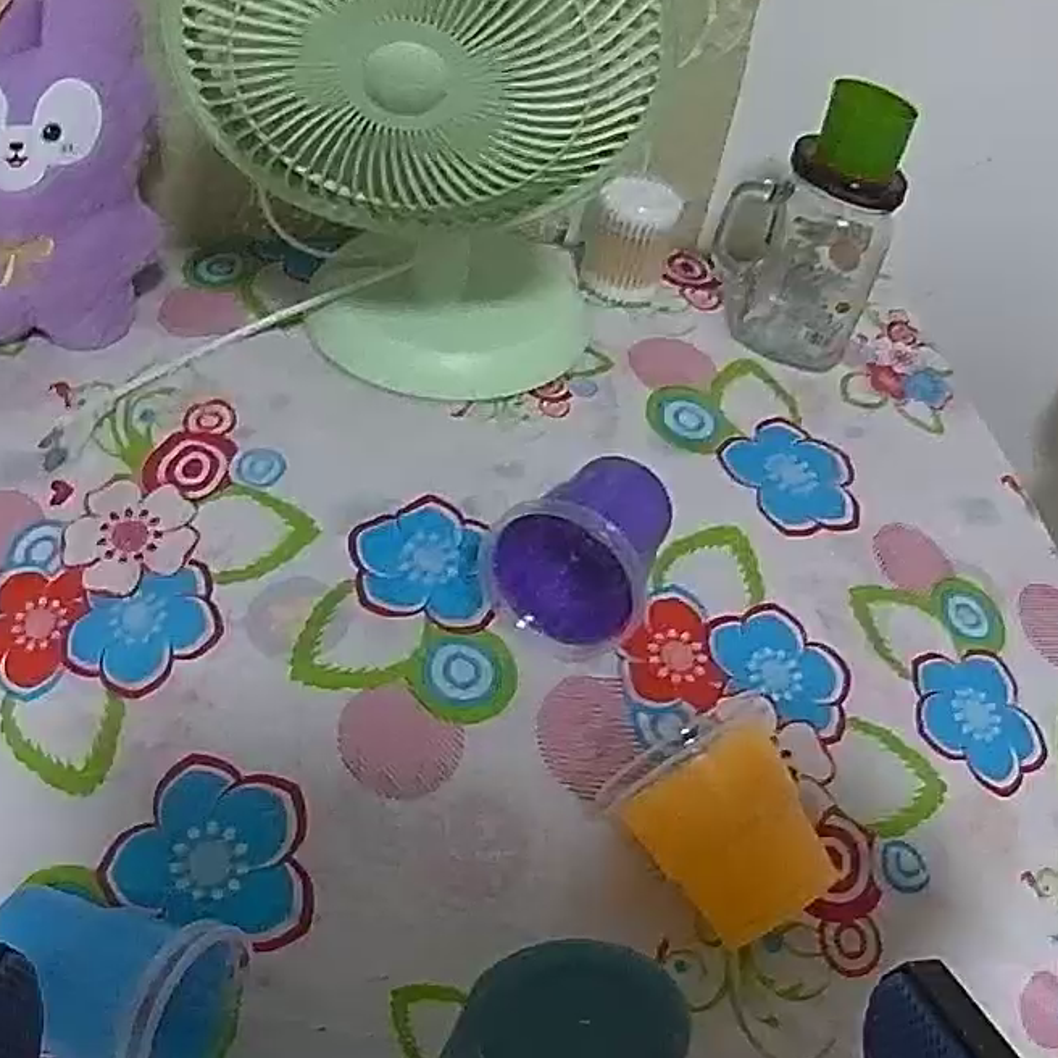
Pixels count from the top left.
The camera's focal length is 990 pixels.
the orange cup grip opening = 6 cm
